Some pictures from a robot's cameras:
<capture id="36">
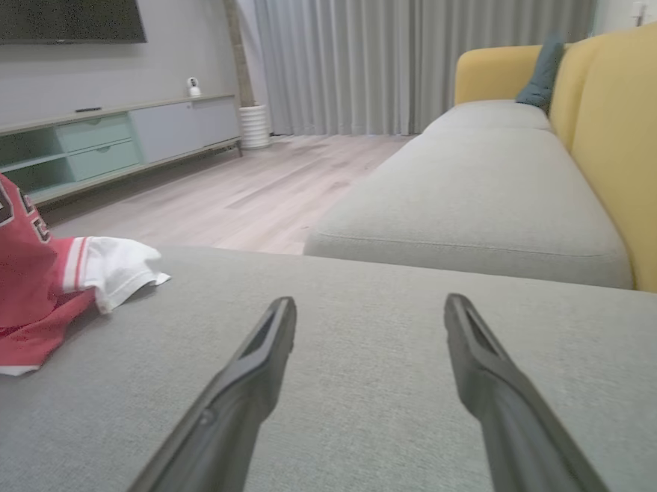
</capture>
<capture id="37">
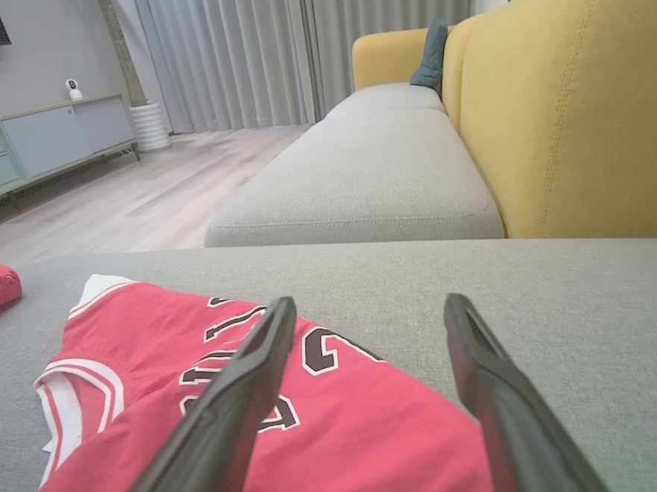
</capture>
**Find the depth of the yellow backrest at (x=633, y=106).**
42.6 cm

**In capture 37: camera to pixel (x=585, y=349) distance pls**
24.6 cm

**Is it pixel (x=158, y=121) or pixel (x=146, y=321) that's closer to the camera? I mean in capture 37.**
pixel (x=146, y=321)

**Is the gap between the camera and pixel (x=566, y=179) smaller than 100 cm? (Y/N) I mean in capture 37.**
Y

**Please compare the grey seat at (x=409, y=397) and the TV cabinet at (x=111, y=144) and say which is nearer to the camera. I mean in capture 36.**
the grey seat

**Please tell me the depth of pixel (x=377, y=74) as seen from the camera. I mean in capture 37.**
269.3 cm

